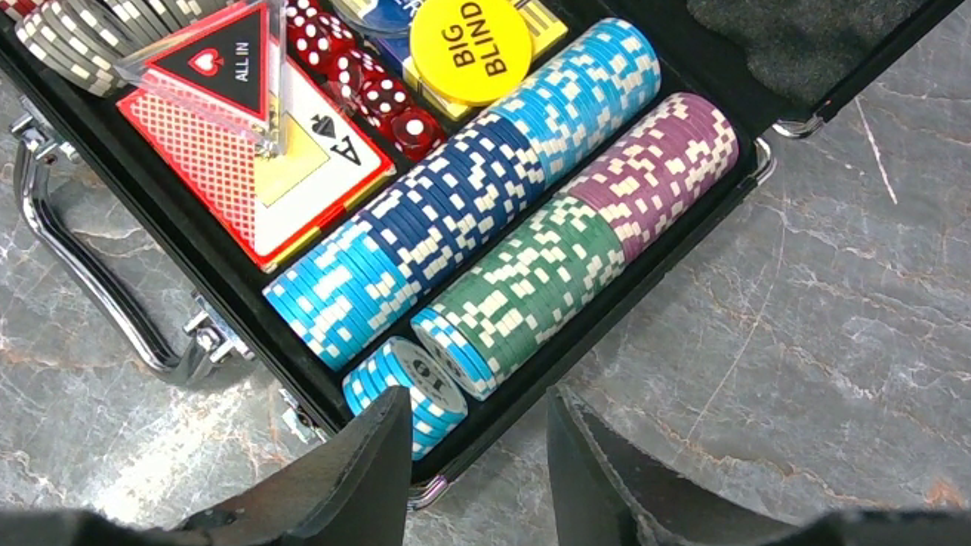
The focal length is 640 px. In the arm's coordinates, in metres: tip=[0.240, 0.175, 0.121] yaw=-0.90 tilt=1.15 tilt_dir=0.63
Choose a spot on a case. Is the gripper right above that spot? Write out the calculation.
Case: at (748, 3)
Spot straight below the gripper: (462, 431)
Offset right in the image ≈ 0.106 m
Offset up in the image ≈ 0.158 m
Image right, in the arm's axes = (cos(yaw), sin(yaw)) = (cos(-0.90), sin(-0.90)) = (0.622, -0.783)
Image up, in the arm's axes = (-sin(yaw), cos(yaw)) = (0.783, 0.622)
Move = offset right × image right + offset up × image up = 0.106 × (0.622, -0.783) + 0.158 × (0.783, 0.622) = (0.190, 0.015) m
New position = tip + move = (0.240, 0.175) + (0.190, 0.015) = (0.430, 0.190) m
Length of the move = √(0.190² + 0.015²) = 0.191 m
Lined up (within 0.02 m)? 0.191 ≥ 0.02, so no
